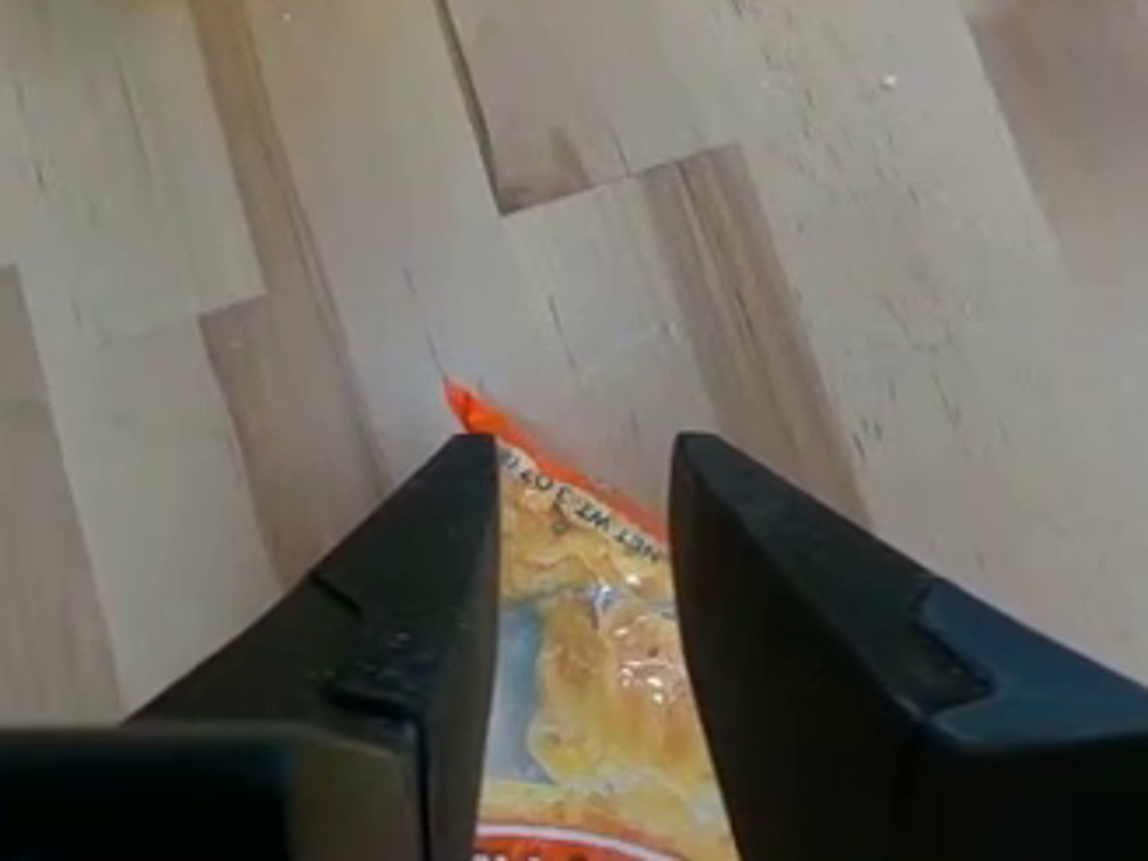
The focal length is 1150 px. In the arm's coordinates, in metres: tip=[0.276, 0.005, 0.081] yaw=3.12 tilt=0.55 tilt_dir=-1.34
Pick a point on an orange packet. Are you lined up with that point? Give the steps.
Orange packet: at (596, 677)
Where the gripper would land: (637, 504)
Error right in the image ≈ -0.006 m
Error up in the image ≈ -0.023 m
Image right, in the arm's axes = (cos(yaw), sin(yaw)) = (cos(3.12), sin(3.12)) = (-1.000, 0.022)
Image up, in the arm's axes = (-sin(yaw), cos(yaw)) = (-0.022, -1.000)
Move = error right × image right + error up × image up = -0.006 × (-1.000, 0.022) + (-0.023) × (-0.022, -1.000) = (0.007, 0.023) m
Target = tip + move = (0.276, 0.005) + (0.007, 0.023) = (0.283, 0.028) m
Length of the move = √(0.007² + 0.023²) = 0.024 m
Lined up (within 0.02 m)? 0.024 ≥ 0.02, so no
